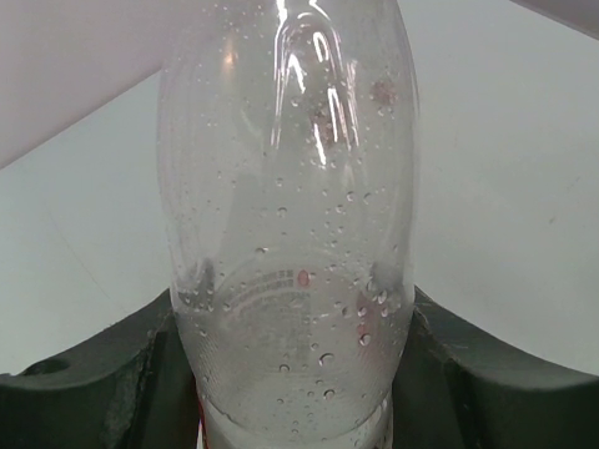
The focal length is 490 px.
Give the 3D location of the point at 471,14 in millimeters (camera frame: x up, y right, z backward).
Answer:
(301, 245, -686)

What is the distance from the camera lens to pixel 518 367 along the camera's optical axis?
0.07 metres

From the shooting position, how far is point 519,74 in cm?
61.0

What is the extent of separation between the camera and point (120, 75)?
27.35 inches

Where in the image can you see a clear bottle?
[286, 200]

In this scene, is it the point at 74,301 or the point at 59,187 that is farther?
the point at 59,187

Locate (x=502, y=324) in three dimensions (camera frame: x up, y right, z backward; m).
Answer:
(-0.093, 0.187, -0.448)

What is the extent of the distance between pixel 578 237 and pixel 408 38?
1.177 feet

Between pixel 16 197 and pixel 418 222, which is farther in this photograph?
pixel 16 197

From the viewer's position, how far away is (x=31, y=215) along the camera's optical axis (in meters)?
0.60

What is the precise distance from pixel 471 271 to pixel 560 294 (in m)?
0.08

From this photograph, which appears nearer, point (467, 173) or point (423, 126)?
point (467, 173)

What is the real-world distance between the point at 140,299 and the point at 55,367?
0.47 meters

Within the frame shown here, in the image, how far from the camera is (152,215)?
57.6cm

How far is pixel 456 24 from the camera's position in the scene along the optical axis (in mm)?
678

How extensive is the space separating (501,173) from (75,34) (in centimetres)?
54.9

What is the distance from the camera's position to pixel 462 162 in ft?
1.80

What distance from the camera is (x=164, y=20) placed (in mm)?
686
